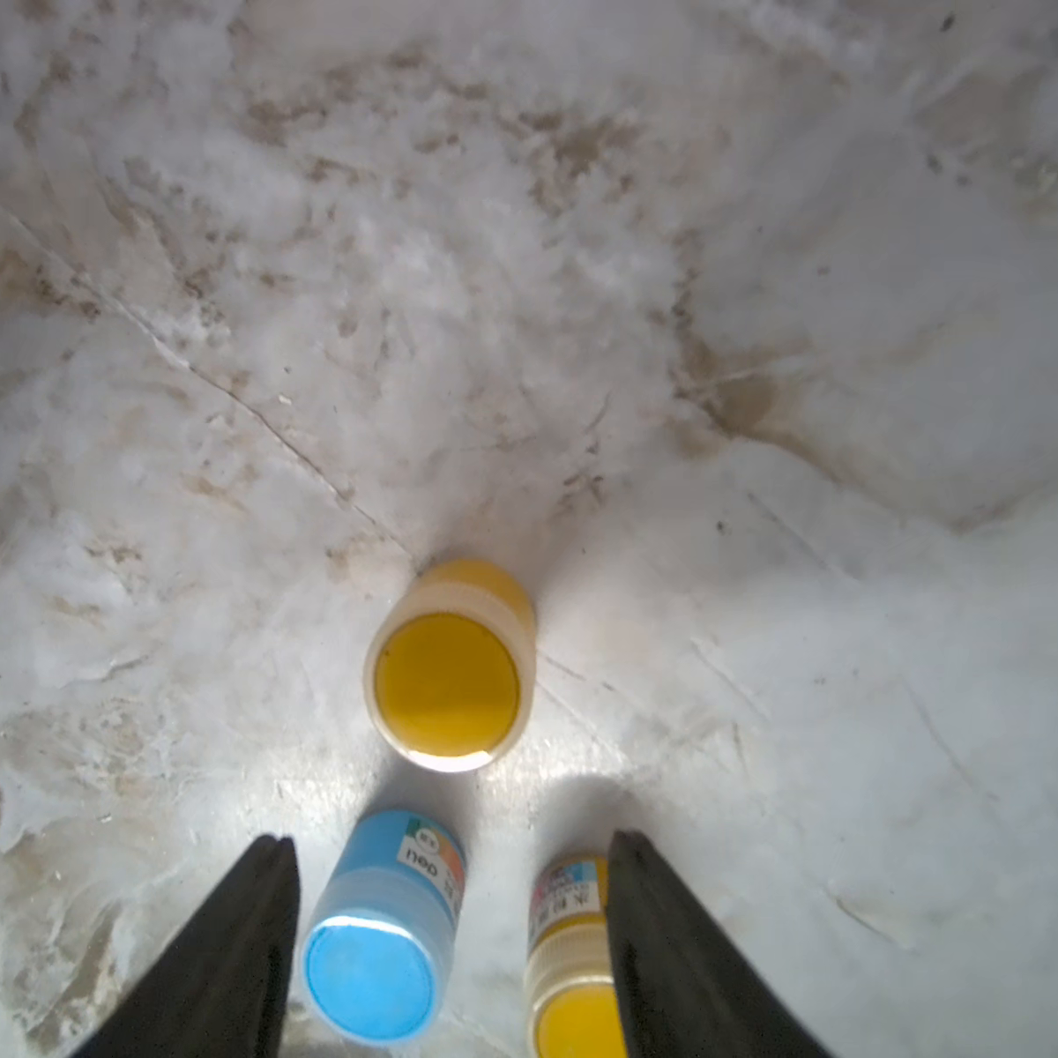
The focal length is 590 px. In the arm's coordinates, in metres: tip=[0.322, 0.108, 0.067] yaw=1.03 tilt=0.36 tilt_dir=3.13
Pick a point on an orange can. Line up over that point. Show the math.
Orange can: at (449, 667)
Going straight down, the gripper lands at: (477, 783)
Offset right in the image ≈ -0.005 m
Offset up in the image ≈ 0.022 m
Image right, in the arm's axes = (cos(yaw), sin(yaw)) = (cos(1.03), sin(1.03)) = (0.515, 0.857)
Image up, in the arm's axes = (-sin(yaw), cos(yaw)) = (-0.857, 0.515)
Move = offset right × image right + offset up × image up = -0.005 × (0.515, 0.857) + 0.022 × (-0.857, 0.515) = (-0.021, 0.007) m
New position = tip + move = (0.322, 0.108) + (-0.021, 0.007) = (0.301, 0.115) m
Distance to move = √((-0.021)² + 0.007²) = 0.022 m
Lined up to begin with (within 0.02 m)? 0.022 ≥ 0.02, so no
